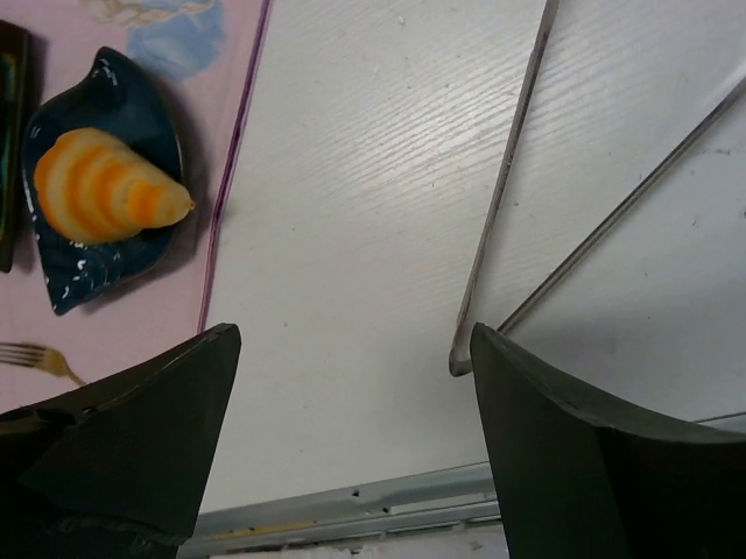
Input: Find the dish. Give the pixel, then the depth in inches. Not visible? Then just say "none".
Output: (77, 257), 14.7 in
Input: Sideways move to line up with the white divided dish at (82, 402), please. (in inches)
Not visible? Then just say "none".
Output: none
